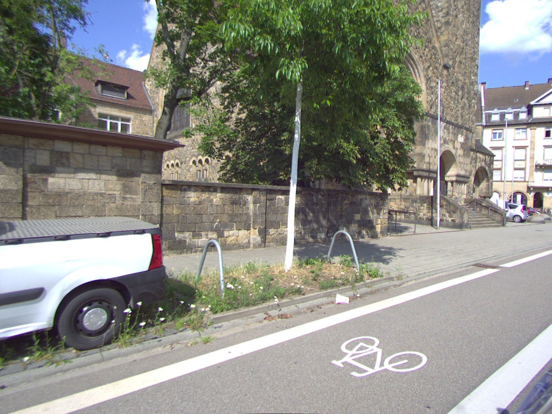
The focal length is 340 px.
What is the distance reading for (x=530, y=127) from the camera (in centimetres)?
5843

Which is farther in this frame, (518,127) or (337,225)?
(518,127)

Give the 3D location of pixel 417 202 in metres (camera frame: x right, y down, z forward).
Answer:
(8.86, -0.27, 21.31)

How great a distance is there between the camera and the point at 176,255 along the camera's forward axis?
26.5ft

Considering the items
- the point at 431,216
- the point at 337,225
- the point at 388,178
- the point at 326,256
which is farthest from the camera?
the point at 431,216

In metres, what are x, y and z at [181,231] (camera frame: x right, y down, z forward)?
(-2.26, 0.56, 8.29)

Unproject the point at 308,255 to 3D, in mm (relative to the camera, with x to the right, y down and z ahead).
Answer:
(828, 1179, 8569)

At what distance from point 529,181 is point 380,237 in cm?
6074

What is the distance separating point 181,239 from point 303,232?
13.2 feet

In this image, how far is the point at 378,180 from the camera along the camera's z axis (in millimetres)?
13196

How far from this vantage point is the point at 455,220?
767 inches

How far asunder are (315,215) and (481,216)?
56.9 feet

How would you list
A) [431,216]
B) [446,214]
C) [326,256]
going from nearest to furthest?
[326,256] → [446,214] → [431,216]

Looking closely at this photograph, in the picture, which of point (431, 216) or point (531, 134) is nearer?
point (431, 216)

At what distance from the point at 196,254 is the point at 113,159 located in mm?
2802

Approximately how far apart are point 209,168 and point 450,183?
57.7 ft

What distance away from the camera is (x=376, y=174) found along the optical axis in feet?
42.5

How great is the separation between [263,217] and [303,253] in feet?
5.32

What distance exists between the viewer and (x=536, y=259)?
9.46m

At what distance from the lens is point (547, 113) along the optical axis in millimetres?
57540

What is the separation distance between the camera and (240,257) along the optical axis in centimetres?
810

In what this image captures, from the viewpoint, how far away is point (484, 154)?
1422 inches
